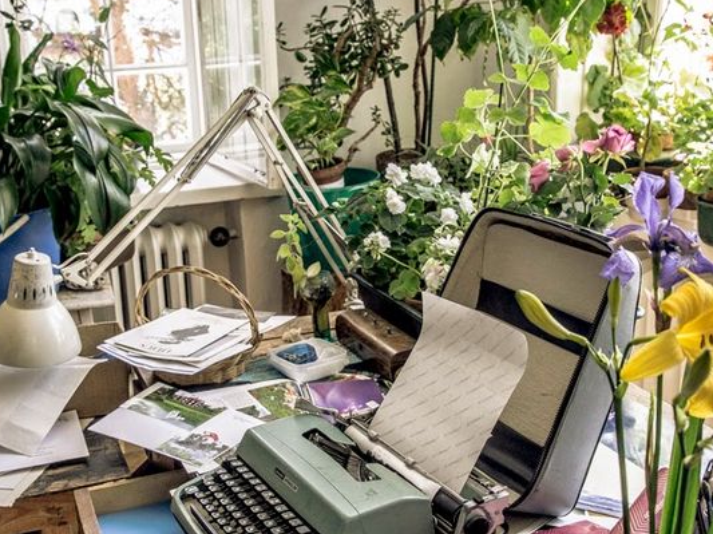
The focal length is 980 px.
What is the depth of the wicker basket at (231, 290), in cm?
163.3
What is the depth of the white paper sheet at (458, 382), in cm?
120.6
